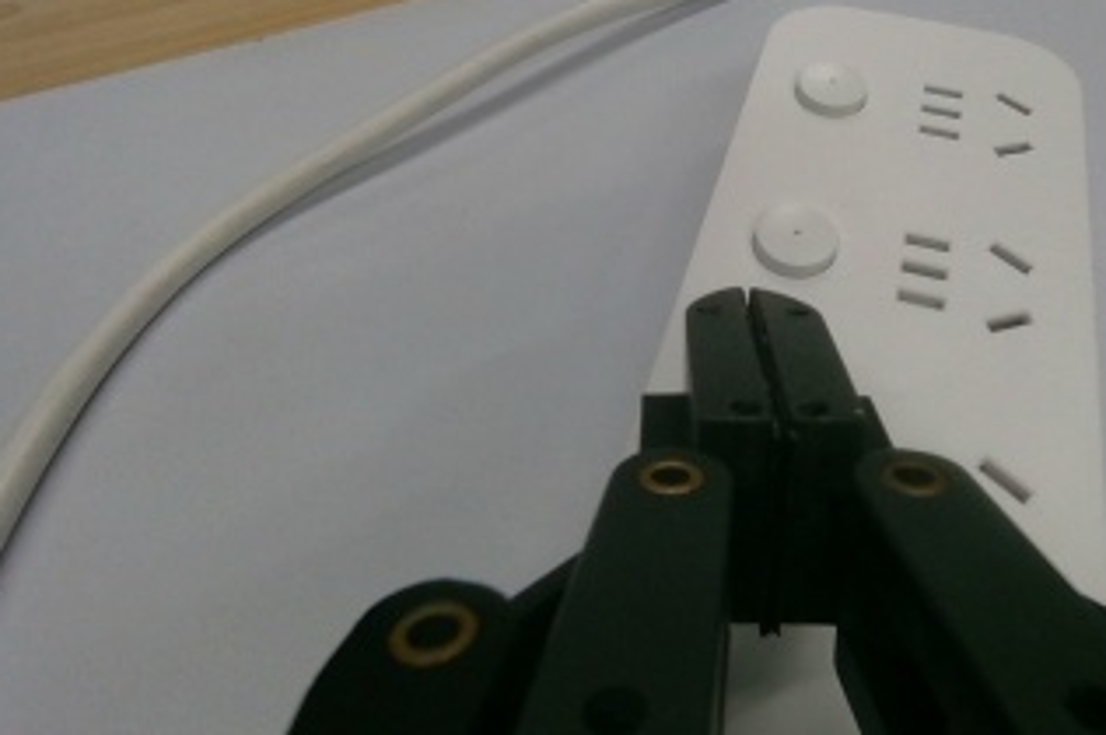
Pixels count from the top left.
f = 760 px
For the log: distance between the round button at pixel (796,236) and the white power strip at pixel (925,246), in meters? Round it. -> Just about 0.02 m.
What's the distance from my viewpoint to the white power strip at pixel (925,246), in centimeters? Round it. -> Looks like 13 cm.
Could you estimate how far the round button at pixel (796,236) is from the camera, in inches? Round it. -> 5 in.
